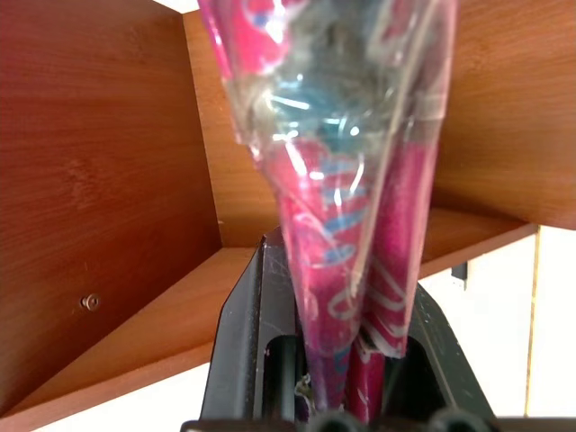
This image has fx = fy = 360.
- the spot at (508, 213) z distance from camera: 10.5 inches.
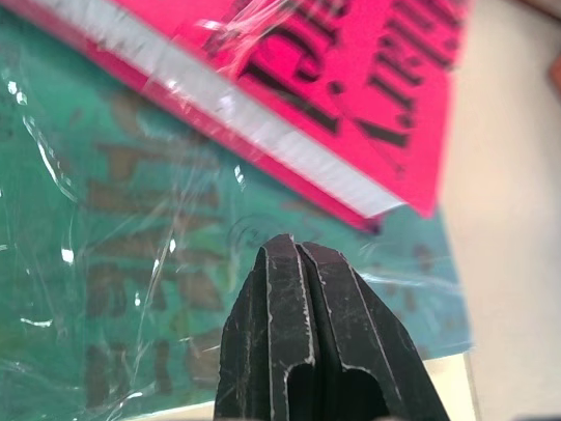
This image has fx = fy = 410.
- the spot at (262, 296) z distance from camera: 2.8 inches.
